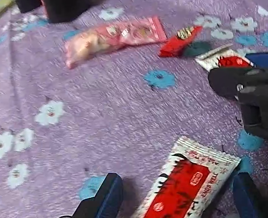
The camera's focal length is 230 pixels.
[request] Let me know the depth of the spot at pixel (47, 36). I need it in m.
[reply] 0.233m
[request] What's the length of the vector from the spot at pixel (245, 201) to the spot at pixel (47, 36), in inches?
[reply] 9.5in
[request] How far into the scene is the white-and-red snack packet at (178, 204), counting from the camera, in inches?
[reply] 4.0in
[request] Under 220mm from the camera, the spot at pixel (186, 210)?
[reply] yes
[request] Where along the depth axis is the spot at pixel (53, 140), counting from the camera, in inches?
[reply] 6.1in
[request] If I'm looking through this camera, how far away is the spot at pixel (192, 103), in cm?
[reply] 15.1cm
